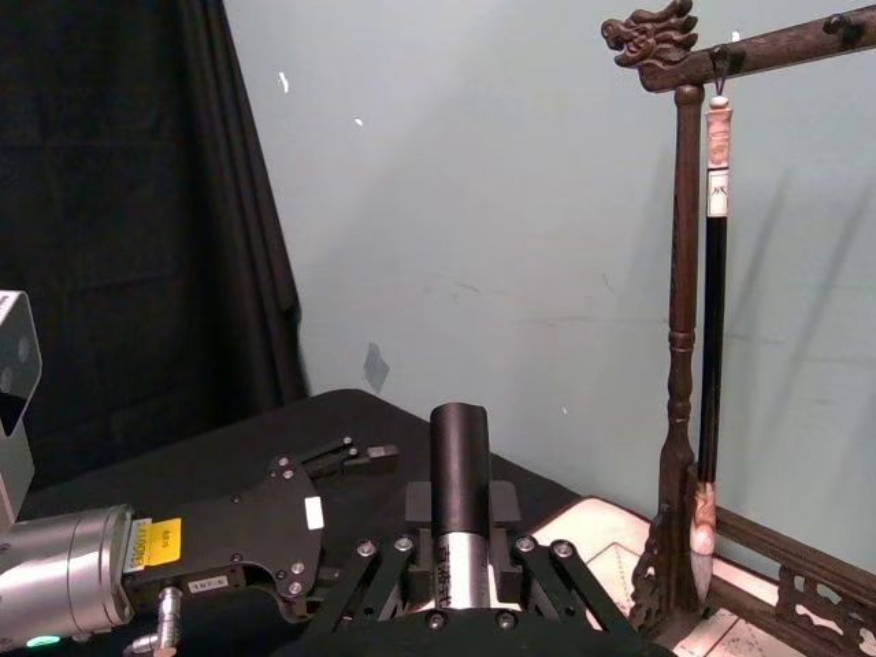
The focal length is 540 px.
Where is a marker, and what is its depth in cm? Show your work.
Location: (459, 453)
Opposite edges: (431, 506), (489, 506)
Size in the image = 489 - 431 = 58 px
Actual size: about 1.7 cm
Depth = focal length * actual size / size in the image = 540 * 1.7 / 58 = 15.8 cm
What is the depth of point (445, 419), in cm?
17.2
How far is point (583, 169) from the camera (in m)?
0.440
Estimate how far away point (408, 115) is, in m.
0.590
